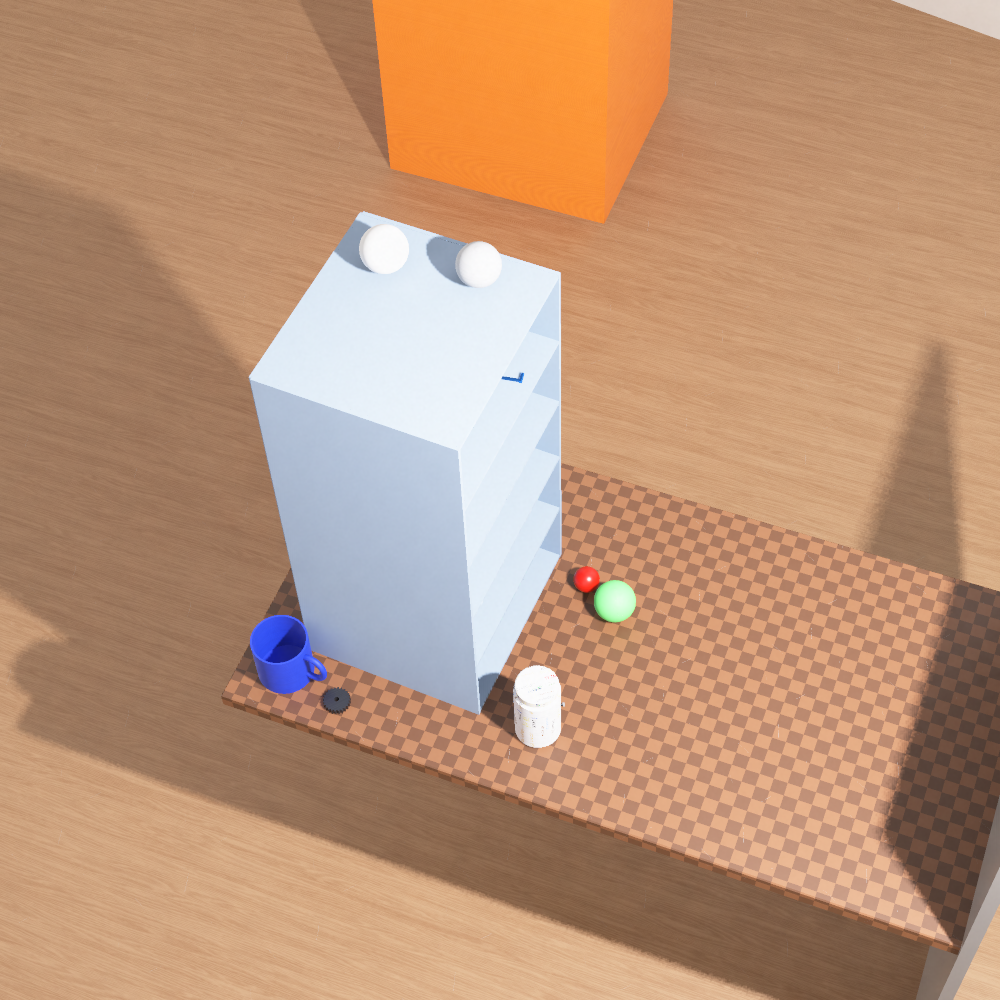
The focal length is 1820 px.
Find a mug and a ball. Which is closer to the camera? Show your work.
Mug: pixel (284, 655), depth ~ 290.2 cm
Ball: pixel (478, 264), depth ~ 239.0 cm
Compare the depths: 239.0 < 290.2
Answer: ball
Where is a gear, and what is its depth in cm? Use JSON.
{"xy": [335, 704], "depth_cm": 284.0}
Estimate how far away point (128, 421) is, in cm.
411.8
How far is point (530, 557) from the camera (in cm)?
283.3
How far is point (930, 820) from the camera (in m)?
2.708
